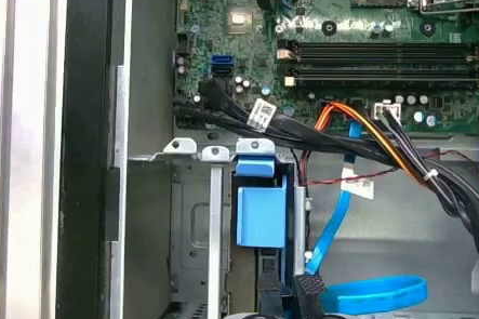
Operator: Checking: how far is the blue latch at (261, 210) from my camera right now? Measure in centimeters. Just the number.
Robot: 19.0
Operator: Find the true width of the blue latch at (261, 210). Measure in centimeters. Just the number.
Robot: 2.1
